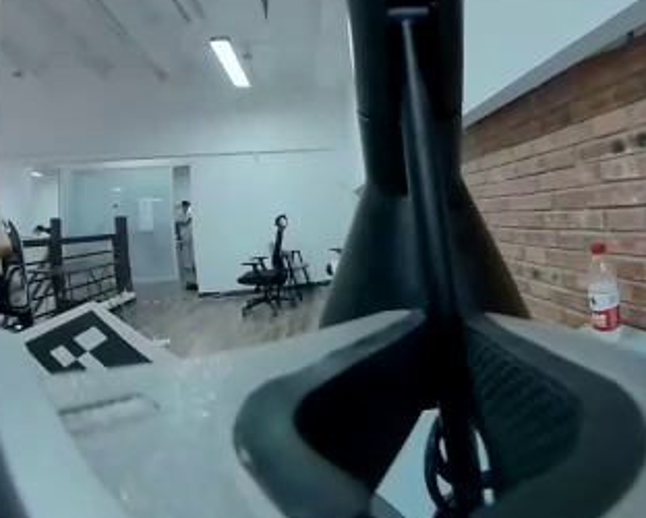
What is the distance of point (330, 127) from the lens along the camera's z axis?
4.569 m

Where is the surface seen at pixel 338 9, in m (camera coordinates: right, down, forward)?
(-0.020, -2.345, 2.448)

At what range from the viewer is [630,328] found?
0.517 metres

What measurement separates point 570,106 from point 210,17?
2850mm

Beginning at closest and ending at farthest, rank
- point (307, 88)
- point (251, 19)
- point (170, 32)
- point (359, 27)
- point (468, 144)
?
point (359, 27)
point (468, 144)
point (251, 19)
point (170, 32)
point (307, 88)

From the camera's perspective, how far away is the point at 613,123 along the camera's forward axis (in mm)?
433

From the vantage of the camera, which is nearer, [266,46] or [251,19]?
[251,19]

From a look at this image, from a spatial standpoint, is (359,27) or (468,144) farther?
(468,144)

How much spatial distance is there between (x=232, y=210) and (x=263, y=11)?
300.9 centimetres

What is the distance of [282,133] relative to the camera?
4.625 m

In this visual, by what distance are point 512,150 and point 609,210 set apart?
0.426 m

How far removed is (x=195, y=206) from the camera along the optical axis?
482.4cm

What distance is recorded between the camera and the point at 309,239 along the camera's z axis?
15.784 feet

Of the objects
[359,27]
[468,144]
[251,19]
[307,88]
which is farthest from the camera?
[307,88]

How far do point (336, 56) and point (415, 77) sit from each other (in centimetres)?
416.9

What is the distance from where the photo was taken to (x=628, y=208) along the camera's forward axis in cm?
46.1

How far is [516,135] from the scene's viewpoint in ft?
2.630

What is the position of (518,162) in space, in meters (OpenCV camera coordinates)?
(0.614, -0.287, 0.828)

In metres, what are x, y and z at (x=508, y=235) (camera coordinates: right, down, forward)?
(0.640, -0.056, 0.978)

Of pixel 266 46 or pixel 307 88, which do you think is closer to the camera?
pixel 266 46

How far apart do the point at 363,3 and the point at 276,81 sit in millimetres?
5193

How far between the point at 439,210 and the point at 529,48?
2.444ft

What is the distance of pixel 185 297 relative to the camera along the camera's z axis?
5.017 m
